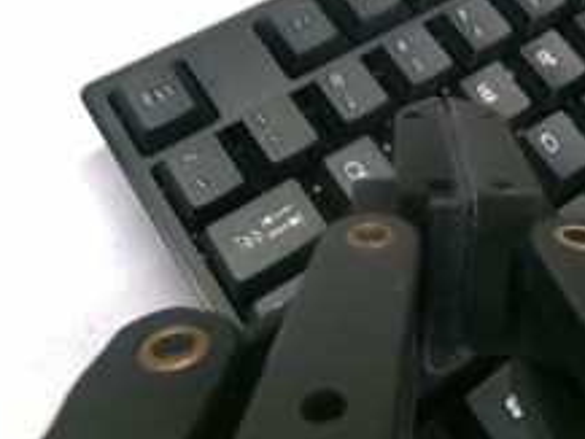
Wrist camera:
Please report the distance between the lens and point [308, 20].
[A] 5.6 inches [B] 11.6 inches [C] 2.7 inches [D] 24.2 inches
[A] 5.6 inches
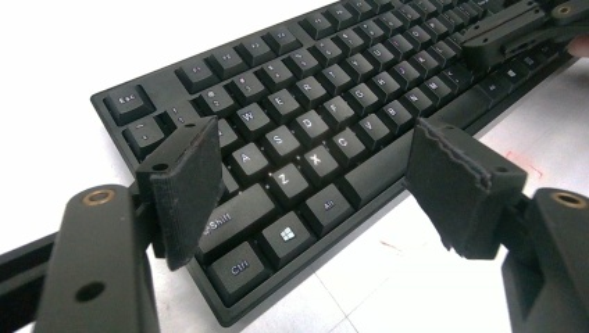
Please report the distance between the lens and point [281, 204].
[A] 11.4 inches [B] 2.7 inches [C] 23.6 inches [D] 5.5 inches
[D] 5.5 inches
